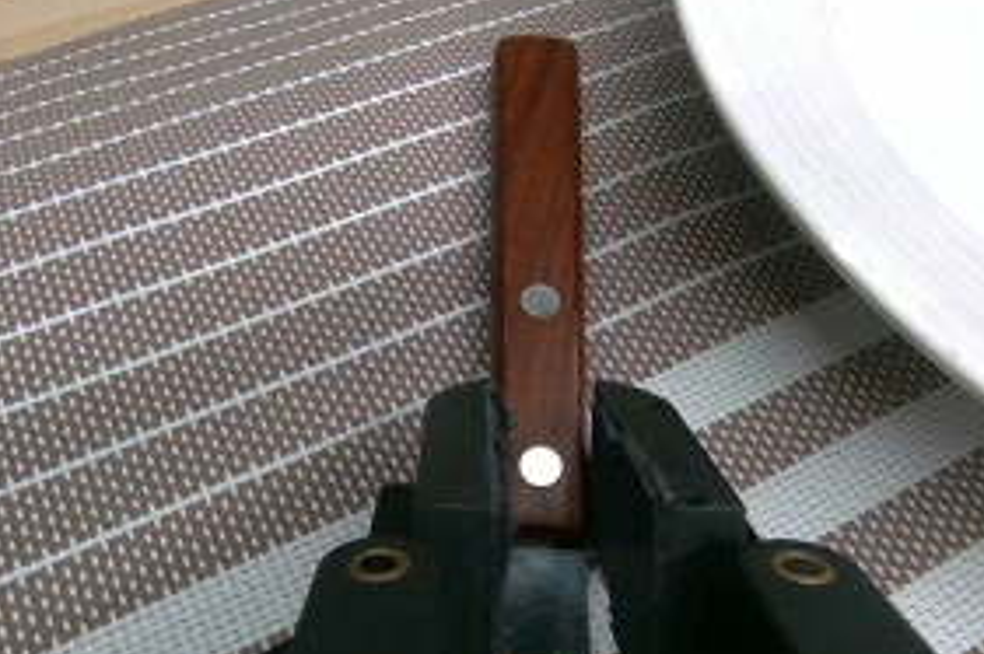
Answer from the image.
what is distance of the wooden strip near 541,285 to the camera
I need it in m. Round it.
0.11 m
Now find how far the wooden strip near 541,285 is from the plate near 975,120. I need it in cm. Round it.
10 cm
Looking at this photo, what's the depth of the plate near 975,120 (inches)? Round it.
6 in
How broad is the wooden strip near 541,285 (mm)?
11 mm
